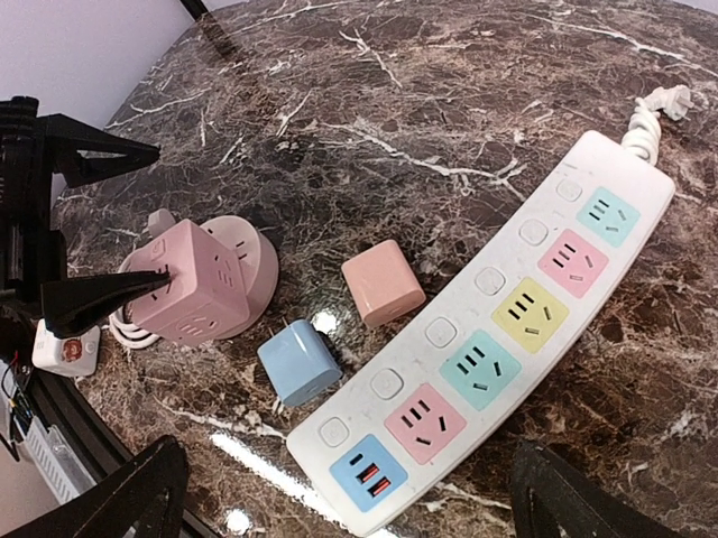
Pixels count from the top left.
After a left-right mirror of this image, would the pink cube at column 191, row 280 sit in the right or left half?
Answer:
Right.
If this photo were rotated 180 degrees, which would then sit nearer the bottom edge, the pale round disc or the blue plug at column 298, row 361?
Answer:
The pale round disc.
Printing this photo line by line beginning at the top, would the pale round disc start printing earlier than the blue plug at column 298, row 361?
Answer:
Yes.
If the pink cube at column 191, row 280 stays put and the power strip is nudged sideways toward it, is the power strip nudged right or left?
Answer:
Left.
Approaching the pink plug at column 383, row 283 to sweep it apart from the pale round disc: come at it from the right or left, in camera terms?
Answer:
Left.
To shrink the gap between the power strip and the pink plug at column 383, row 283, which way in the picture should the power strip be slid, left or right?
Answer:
Left.
